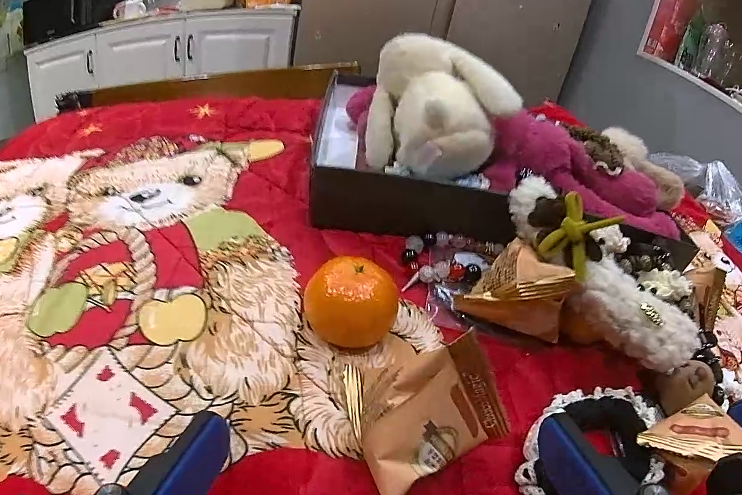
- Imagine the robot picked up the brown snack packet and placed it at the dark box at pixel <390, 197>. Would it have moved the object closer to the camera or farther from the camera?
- farther
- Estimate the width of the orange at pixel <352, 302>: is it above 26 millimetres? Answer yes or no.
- yes
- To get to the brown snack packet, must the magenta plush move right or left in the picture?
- left
